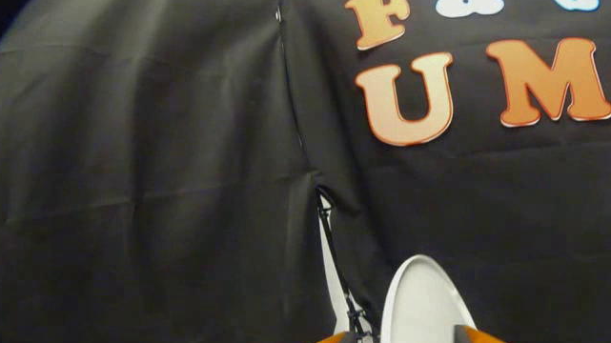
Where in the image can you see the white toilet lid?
(418, 301)

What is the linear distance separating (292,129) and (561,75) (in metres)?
0.91

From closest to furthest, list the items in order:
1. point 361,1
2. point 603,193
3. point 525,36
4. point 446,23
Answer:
point 603,193, point 525,36, point 446,23, point 361,1

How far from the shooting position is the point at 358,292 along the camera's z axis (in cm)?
114.3

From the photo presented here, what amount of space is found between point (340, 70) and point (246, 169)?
51.7 cm

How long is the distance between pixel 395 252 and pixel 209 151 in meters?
0.71

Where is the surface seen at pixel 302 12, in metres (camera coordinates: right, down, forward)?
(-0.072, -0.757, 1.163)

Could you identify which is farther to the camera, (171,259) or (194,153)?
(194,153)

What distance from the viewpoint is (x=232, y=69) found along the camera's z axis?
0.98 metres

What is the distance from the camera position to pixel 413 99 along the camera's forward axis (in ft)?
3.03

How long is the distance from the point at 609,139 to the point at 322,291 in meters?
1.11

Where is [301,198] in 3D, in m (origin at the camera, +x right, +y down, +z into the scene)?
(-0.015, 0.104, 1.062)

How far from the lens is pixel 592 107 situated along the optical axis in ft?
1.99

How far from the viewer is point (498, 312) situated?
0.79m

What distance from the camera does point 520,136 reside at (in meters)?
0.74

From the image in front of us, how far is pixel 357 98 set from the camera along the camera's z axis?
1047 mm

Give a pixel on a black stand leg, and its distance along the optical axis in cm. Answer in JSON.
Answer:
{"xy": [351, 301], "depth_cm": 116.0}

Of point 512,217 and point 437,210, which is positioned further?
point 437,210

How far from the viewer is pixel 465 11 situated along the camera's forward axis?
2.687ft
